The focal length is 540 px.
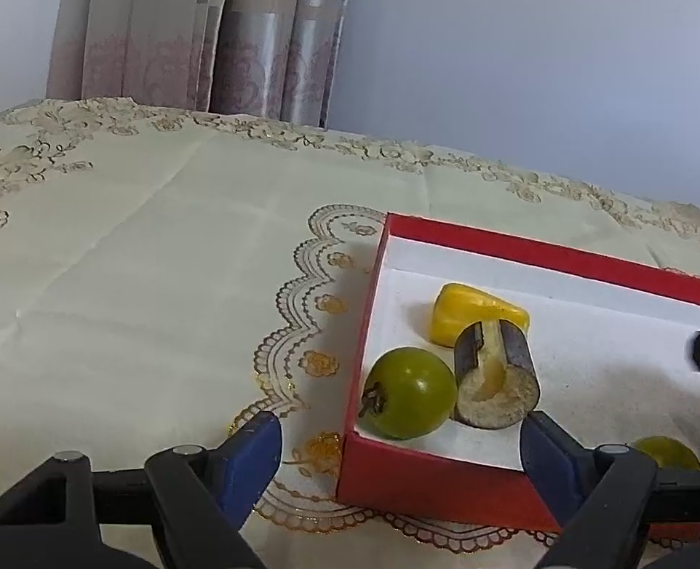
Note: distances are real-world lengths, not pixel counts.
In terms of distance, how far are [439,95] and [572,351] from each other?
1020 mm

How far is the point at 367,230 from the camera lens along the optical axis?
37.5 cm

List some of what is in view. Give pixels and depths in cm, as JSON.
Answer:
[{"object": "tablecloth", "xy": [42, 273], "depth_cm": 26.2}, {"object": "counter", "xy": [101, 273], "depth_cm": 27.5}]

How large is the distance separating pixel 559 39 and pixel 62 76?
3.158ft

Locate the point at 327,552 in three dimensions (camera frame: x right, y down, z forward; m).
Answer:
(-0.009, 0.085, 0.159)

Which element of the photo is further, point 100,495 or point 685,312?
point 685,312

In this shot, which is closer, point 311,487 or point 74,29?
point 311,487

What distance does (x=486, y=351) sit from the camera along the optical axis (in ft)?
0.689

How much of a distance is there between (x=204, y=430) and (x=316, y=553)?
0.213ft

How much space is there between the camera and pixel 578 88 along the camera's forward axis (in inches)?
40.71

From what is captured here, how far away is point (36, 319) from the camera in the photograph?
0.751ft

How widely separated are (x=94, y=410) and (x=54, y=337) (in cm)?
5.2

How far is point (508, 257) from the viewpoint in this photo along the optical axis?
0.318m

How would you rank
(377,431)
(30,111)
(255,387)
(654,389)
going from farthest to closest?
(30,111) → (654,389) → (255,387) → (377,431)

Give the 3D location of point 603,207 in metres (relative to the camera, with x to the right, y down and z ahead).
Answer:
(0.270, -0.085, 0.536)

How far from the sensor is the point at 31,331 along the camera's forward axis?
0.221m

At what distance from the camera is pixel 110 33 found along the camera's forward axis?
0.698 metres

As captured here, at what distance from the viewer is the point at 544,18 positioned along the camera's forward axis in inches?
39.78
